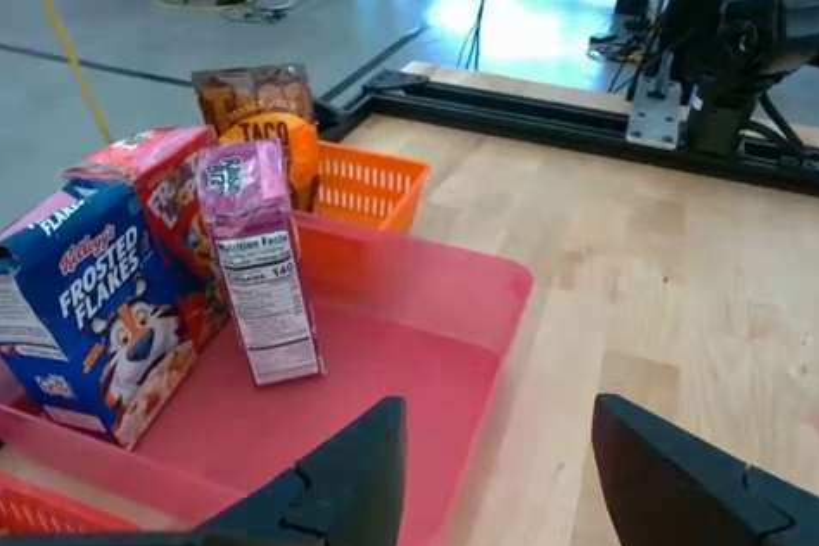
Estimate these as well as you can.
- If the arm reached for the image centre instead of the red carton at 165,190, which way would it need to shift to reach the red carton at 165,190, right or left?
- Left
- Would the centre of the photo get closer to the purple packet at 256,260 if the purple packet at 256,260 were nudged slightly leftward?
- No
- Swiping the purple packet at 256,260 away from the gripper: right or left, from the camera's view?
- Left
